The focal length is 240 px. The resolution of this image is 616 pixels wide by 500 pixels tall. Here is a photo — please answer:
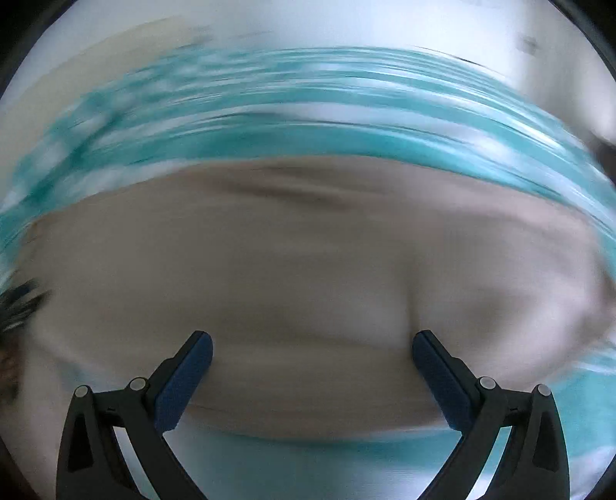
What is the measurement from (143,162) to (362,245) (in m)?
0.331

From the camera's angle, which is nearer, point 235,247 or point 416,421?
point 416,421

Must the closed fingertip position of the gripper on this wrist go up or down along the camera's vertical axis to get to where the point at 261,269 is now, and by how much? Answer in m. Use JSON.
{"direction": "up", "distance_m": 0.033}

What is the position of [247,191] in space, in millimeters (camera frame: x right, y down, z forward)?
(-50, -57, 175)

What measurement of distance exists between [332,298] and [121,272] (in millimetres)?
161

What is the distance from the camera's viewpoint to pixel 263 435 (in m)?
0.088

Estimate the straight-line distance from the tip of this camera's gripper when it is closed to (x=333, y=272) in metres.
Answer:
0.034

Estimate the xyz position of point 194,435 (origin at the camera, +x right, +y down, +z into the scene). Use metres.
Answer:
(-0.060, 0.087, 0.087)

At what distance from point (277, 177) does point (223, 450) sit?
18.7 cm

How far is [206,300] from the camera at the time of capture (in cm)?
12.8

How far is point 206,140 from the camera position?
0.248 meters

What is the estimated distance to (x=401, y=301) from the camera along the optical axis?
116 millimetres

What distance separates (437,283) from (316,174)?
118 mm

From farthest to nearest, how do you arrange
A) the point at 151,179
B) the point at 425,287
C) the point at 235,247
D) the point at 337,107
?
the point at 337,107 > the point at 151,179 > the point at 235,247 > the point at 425,287

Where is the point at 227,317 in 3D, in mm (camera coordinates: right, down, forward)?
(-45, 29, 121)

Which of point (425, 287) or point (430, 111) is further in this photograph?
point (430, 111)

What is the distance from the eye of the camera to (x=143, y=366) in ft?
0.348

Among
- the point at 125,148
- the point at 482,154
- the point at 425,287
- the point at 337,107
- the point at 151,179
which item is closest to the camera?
the point at 425,287

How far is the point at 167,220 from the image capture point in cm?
16.7

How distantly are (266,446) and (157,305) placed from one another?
0.106 m

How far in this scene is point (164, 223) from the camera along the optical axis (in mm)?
165

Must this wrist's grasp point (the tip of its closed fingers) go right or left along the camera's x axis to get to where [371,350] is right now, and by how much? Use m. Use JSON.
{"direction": "right", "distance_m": 0.028}

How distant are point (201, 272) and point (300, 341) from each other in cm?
7.7

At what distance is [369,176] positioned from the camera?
6.64 inches

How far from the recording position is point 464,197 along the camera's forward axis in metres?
0.147

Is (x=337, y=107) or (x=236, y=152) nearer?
(x=236, y=152)

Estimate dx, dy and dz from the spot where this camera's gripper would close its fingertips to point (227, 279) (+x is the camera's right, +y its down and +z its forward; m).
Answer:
(-0.050, -0.028, 0.005)
